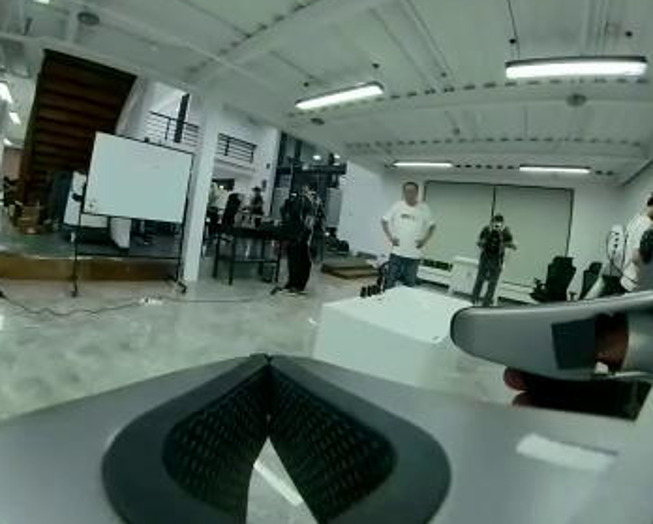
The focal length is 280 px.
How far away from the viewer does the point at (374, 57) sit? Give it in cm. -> Approximately 243.1cm.
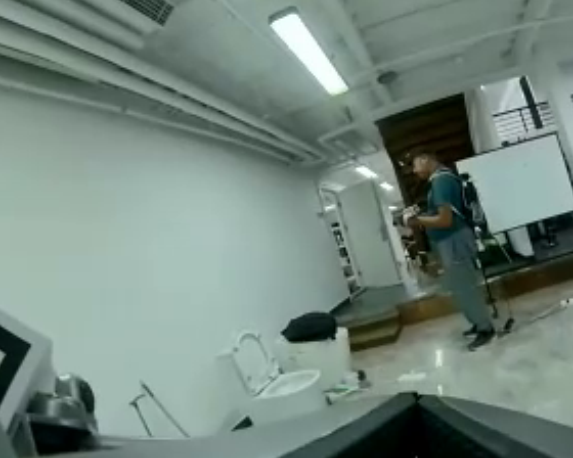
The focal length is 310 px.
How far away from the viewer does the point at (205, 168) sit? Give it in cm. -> Approximately 291.9cm.
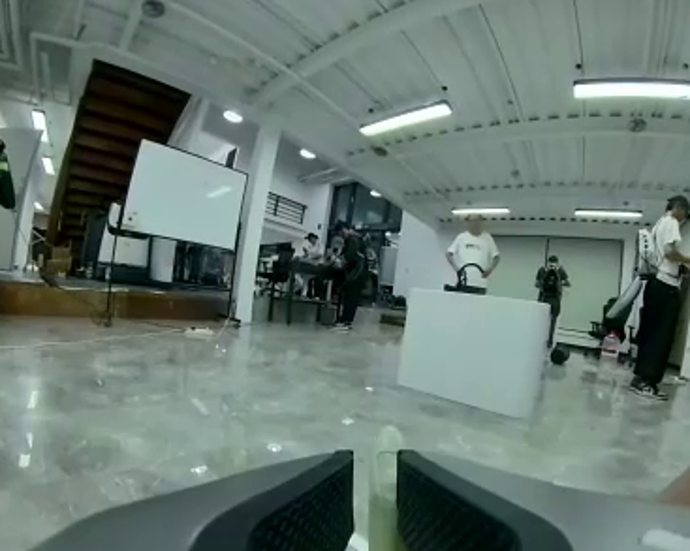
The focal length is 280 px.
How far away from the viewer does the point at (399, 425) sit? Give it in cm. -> Approximately 93.1cm.
